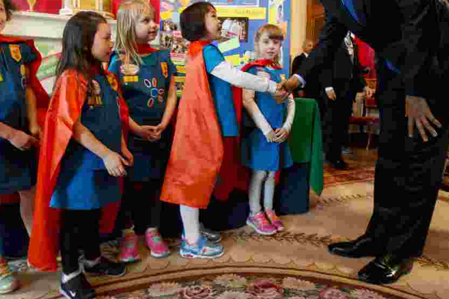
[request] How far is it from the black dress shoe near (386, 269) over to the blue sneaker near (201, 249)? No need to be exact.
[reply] about 0.8 metres
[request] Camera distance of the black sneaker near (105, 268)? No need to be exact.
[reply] about 1.7 metres
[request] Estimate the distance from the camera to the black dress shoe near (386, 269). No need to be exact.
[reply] about 1.6 metres
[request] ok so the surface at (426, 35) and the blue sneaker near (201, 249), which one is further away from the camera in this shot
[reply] the blue sneaker near (201, 249)
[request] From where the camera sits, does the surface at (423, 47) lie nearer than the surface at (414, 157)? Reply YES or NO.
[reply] YES
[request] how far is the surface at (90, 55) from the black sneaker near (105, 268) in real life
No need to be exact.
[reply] about 0.9 metres
